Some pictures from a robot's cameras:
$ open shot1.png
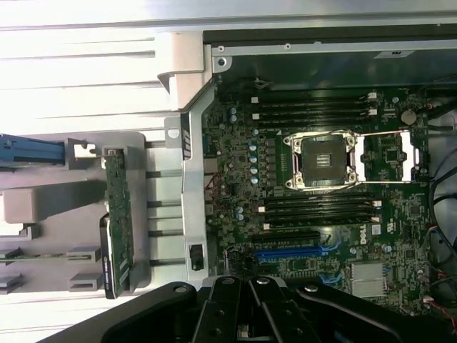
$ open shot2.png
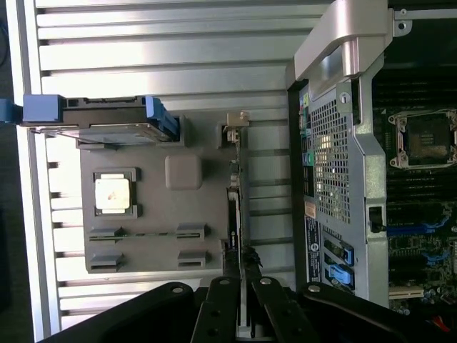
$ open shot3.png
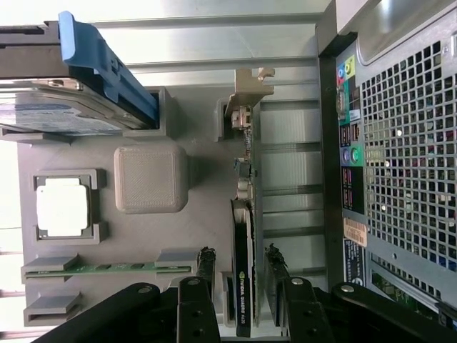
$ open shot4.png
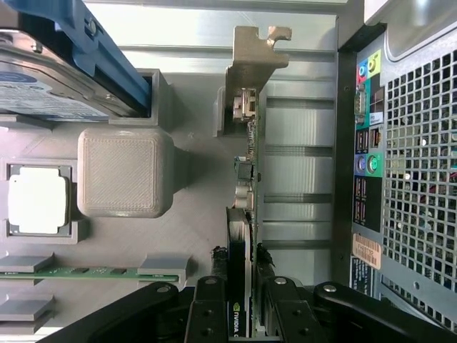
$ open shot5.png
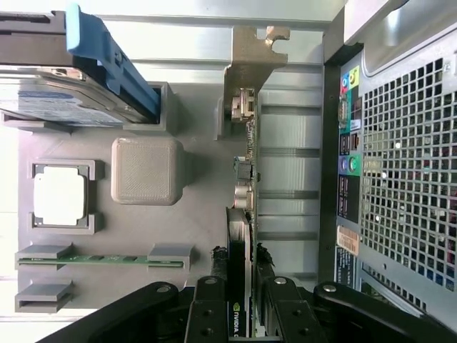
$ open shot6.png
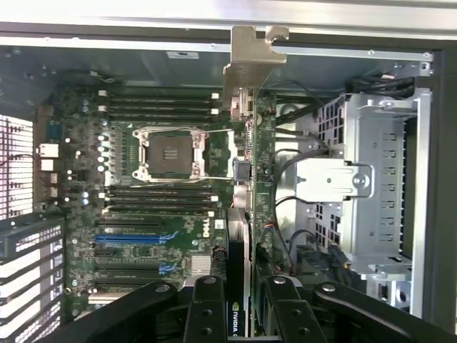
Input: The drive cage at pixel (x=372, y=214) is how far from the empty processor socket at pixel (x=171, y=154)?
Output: 25.9 cm
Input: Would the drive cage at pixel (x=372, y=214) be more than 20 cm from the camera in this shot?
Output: yes
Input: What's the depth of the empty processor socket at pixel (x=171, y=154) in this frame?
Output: 38.2 cm
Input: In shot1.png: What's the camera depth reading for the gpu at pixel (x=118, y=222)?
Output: 31.0 cm
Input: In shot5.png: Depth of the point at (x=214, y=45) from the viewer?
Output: 26.0 cm
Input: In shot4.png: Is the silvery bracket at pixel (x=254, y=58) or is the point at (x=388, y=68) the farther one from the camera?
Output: the point at (x=388, y=68)
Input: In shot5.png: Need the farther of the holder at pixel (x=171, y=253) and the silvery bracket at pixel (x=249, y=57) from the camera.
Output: the holder
